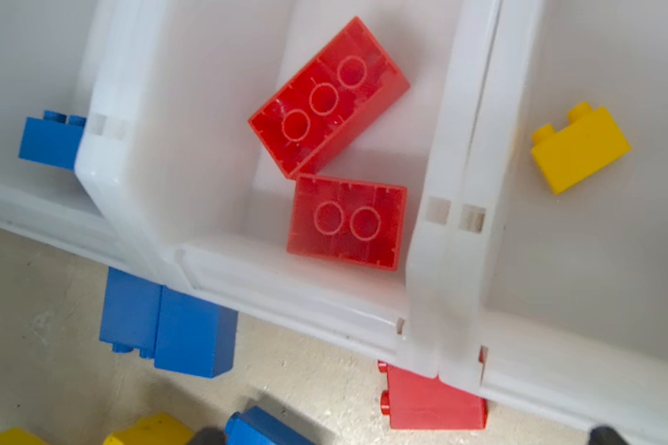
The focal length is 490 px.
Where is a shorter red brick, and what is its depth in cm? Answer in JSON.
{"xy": [347, 222], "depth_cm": 20.1}
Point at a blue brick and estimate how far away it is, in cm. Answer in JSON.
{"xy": [51, 141], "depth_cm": 23.1}
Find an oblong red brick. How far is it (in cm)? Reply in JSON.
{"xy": [329, 98], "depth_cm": 20.9}
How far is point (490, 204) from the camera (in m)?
0.133
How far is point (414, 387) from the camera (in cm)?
19.9
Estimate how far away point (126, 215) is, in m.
0.175
